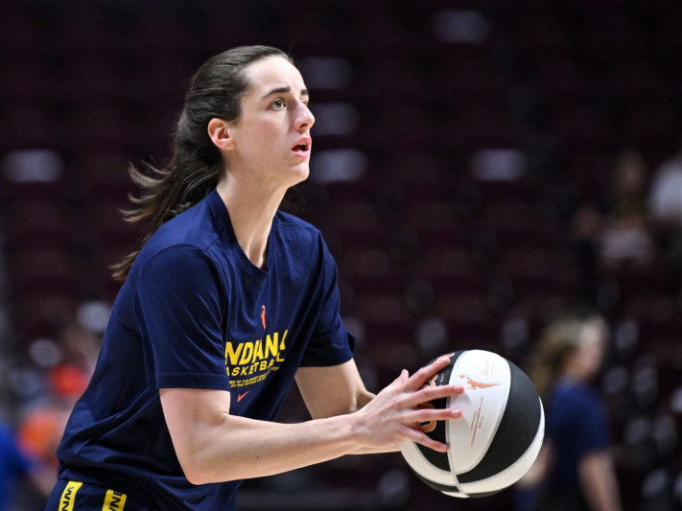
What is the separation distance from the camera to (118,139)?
19.9 meters

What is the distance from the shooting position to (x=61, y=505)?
507 centimetres

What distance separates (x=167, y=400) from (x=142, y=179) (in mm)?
1217

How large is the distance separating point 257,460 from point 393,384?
14.3 inches

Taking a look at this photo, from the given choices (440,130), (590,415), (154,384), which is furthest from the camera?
(440,130)

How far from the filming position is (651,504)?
558 inches

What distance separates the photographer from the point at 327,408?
19.6 ft

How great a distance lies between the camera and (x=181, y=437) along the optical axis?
462 cm

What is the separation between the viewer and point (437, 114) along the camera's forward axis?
69.6 ft

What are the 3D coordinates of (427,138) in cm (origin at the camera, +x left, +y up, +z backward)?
(-88, 119, -2028)

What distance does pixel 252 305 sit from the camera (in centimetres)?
523

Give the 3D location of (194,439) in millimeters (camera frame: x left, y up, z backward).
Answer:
(340, -426, -4613)

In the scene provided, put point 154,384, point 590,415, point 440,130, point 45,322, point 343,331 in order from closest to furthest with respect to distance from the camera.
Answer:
point 154,384 → point 343,331 → point 590,415 → point 45,322 → point 440,130

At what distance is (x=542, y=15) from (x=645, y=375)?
7.90m

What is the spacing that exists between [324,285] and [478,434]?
3.25 feet

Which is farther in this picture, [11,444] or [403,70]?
[403,70]

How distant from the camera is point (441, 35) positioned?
22.5 metres

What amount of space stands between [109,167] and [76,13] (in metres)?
3.18

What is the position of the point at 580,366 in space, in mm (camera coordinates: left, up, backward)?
(-1353, -628, -11253)

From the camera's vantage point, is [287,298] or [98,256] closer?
[287,298]

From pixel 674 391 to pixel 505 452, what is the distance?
10.6m

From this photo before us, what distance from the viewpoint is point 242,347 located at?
5.14 m

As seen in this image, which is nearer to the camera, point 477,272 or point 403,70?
point 477,272
